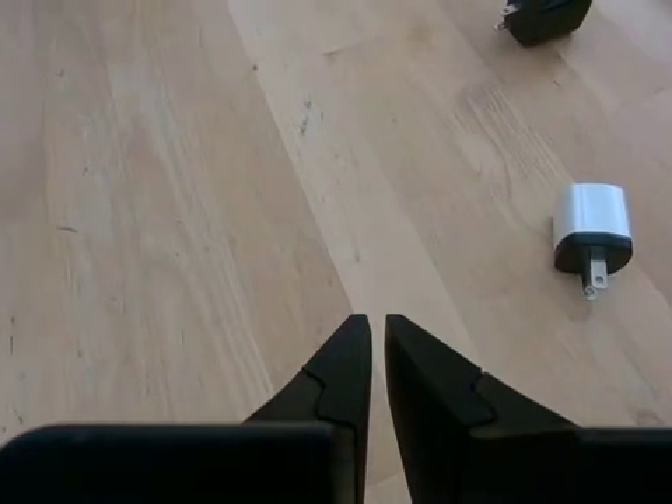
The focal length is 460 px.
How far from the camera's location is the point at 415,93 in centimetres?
28.4

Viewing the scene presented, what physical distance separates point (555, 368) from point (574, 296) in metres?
0.04

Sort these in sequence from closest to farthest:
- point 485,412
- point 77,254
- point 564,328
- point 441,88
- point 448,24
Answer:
point 485,412, point 564,328, point 77,254, point 441,88, point 448,24

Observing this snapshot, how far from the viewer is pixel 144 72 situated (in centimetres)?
30.5

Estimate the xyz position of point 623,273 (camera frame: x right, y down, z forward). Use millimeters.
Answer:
(141, 11, 222)

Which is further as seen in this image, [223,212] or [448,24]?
[448,24]

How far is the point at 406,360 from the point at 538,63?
0.28 m

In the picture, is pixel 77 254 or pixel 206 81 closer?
pixel 77 254

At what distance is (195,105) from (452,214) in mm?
174

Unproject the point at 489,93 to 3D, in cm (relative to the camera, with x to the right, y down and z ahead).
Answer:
(9.4, -9.8, 28.0)

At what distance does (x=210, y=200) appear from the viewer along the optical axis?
0.25 m

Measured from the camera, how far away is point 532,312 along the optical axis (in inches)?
8.49

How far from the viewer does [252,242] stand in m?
0.24

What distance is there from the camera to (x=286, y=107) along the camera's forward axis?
283 mm

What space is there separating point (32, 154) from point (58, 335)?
0.12 metres

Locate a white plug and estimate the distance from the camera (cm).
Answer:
[594, 223], 20.3 cm

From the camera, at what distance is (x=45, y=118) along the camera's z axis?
0.29m

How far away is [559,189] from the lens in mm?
246
